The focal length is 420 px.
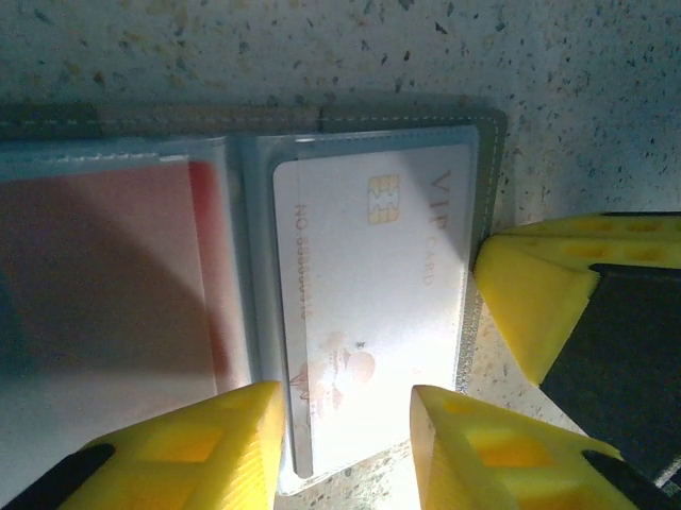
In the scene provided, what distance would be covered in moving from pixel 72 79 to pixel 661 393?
132 mm

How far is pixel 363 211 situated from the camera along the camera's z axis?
0.095 meters

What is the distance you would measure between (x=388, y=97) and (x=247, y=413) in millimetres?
78

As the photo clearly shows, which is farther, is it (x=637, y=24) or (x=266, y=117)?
(x=637, y=24)

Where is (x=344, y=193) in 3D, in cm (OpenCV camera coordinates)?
(0.1, -1.3, 9.2)

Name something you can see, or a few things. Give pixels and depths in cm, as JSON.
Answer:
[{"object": "whitish card", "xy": [362, 308], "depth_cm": 10.3}]

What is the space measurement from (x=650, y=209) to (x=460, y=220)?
12.1cm

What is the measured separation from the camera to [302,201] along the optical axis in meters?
0.087

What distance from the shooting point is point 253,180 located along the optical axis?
0.081 m

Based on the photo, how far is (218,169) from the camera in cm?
7.8

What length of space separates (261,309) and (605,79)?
0.450 ft

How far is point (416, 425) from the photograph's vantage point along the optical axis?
0.085 m

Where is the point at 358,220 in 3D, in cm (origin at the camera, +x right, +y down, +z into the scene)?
(0.4, -0.8, 9.5)

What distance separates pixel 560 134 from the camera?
0.136 m

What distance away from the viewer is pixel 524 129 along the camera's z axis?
127mm

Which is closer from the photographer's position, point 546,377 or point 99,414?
point 99,414

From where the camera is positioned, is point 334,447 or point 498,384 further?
point 498,384

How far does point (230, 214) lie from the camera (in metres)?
0.081
